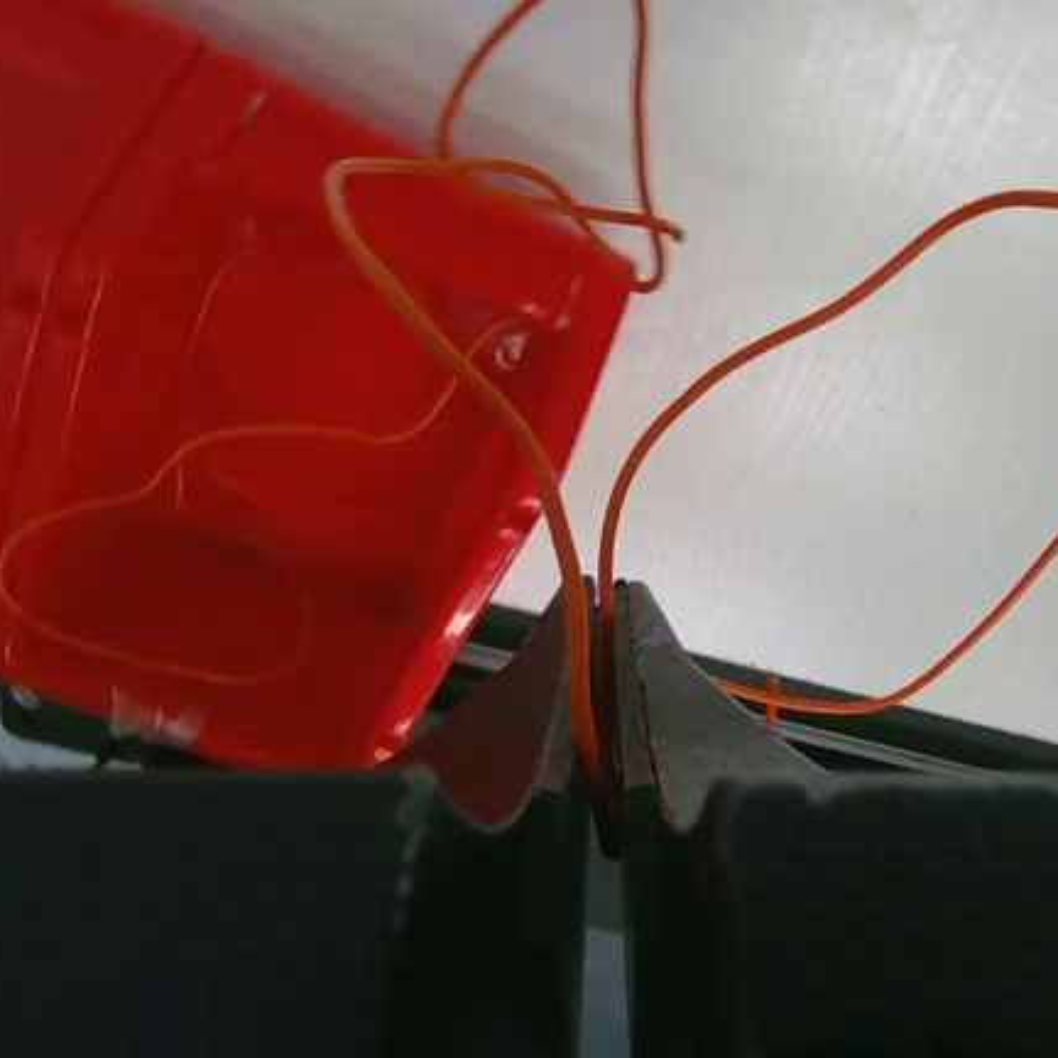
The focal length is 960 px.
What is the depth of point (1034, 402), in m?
0.30
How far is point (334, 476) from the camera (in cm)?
31.5
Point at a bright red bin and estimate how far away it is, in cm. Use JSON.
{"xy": [121, 251], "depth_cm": 21.4}
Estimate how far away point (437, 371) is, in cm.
29.4
